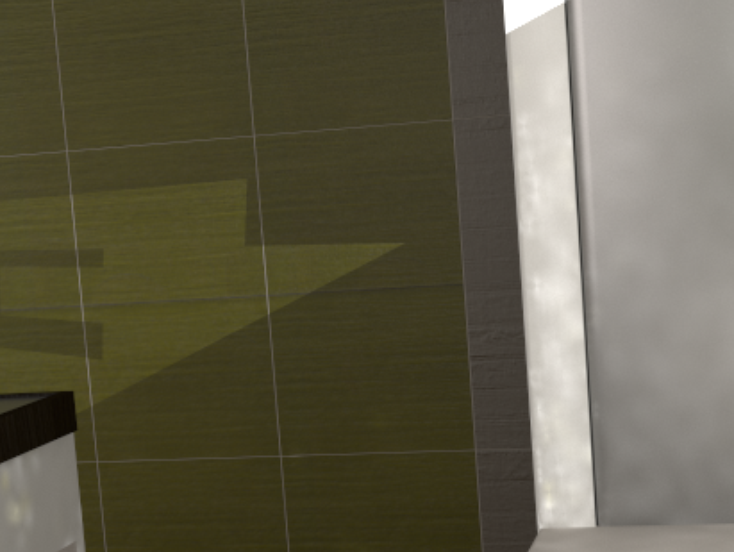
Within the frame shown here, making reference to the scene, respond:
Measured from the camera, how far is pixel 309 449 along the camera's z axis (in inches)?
163

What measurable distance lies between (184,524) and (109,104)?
113 centimetres

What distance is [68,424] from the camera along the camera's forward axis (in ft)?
6.75

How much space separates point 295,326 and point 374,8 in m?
0.83

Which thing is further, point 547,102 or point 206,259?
point 206,259

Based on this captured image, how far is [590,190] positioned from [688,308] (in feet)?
0.41

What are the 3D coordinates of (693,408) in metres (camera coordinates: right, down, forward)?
(0.27, 0.11, 1.28)

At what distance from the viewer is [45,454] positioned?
2.00 meters

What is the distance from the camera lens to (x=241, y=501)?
419cm

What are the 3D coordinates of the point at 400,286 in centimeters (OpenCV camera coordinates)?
(9, 3, 404)

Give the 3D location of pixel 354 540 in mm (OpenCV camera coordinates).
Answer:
(-33, 694, 4130)

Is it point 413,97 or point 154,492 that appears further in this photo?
point 154,492

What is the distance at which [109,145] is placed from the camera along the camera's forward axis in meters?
4.20

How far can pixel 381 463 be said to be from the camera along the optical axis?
4.09 meters

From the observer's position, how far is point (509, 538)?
4.03 m

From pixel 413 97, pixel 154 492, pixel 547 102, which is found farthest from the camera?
pixel 154 492

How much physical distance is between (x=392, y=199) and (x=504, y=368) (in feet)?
1.69

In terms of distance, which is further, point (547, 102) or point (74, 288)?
point (74, 288)

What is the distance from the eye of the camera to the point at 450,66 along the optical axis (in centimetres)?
396

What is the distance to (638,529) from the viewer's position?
1288mm

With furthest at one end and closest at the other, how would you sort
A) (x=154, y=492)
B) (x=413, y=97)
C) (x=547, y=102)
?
(x=154, y=492) → (x=413, y=97) → (x=547, y=102)

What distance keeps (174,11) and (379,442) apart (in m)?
1.23

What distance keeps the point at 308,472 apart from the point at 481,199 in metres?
0.85
